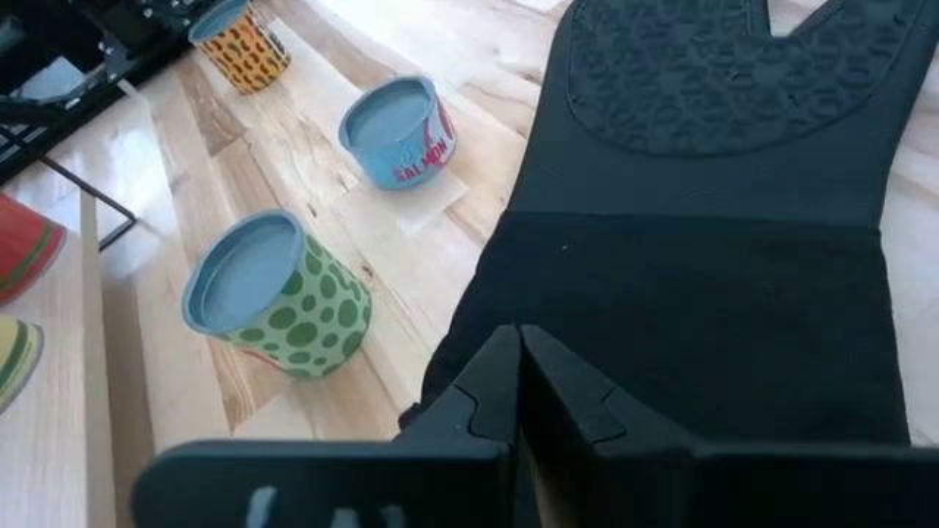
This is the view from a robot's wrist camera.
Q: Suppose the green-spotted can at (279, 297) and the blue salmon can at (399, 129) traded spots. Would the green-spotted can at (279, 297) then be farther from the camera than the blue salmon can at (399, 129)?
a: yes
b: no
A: a
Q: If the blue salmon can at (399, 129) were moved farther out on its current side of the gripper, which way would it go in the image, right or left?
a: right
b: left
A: b
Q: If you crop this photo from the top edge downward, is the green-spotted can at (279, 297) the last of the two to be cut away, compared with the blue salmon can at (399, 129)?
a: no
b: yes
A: b
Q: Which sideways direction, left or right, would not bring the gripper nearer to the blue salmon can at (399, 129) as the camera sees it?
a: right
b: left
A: a
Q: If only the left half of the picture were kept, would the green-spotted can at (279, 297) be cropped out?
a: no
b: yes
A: a
